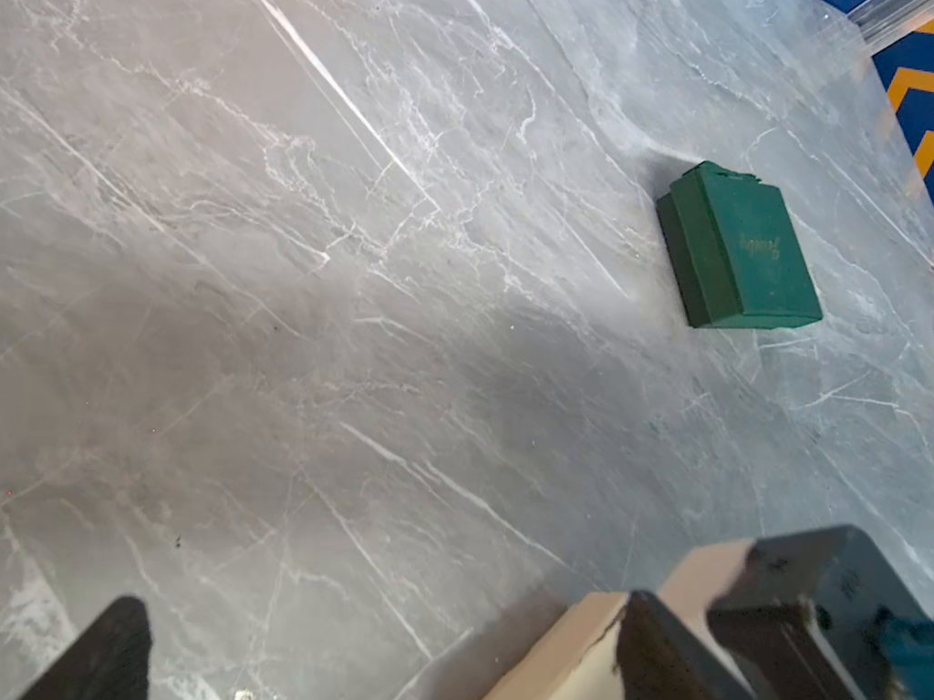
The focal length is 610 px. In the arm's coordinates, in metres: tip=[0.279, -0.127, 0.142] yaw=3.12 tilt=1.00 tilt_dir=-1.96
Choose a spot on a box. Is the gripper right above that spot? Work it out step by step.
Box: pixel (745, 283)
Going straight down, the gripper lands at: (197, 604)
Offset right in the image ≈ 0.277 m
Offset up in the image ≈ 0.147 m
Image right, in the arm's axes = (cos(yaw), sin(yaw)) = (cos(3.12), sin(3.12)) = (-1.000, 0.022)
Image up, in the arm's axes = (-sin(yaw), cos(yaw)) = (-0.022, -1.000)
Move = offset right × image right + offset up × image up = 0.277 × (-1.000, 0.022) + 0.147 × (-0.022, -1.000) = (-0.280, -0.141) m
New position = tip + move = (0.279, -0.127) + (-0.280, -0.141) = (-0.001, -0.268) m
Length of the move = √((-0.280)² + (-0.141)²) = 0.313 m
Lined up (within 0.02 m)? 0.313 ≥ 0.02, so no
